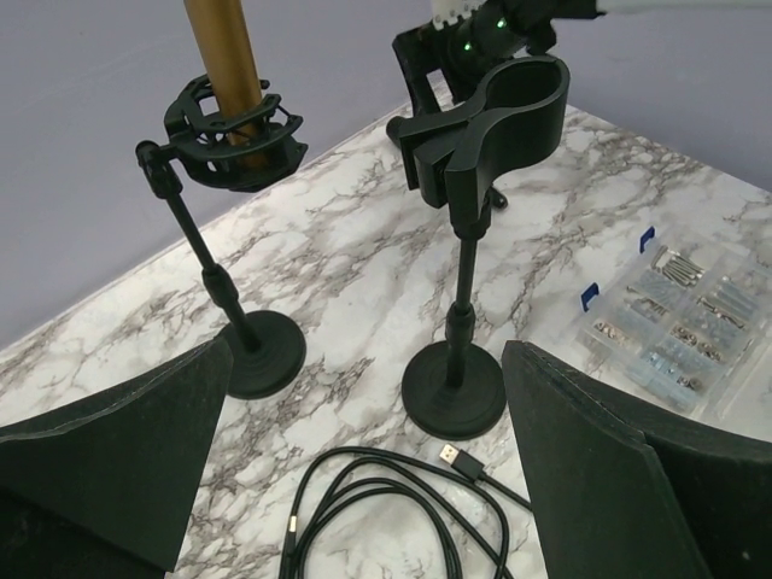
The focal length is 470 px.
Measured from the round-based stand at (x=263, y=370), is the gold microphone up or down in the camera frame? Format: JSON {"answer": "up"}
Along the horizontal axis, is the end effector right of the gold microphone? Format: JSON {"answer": true}
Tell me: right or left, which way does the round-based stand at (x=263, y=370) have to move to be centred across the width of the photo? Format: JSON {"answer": "right"}
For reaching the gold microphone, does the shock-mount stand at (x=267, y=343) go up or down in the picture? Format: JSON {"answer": "up"}
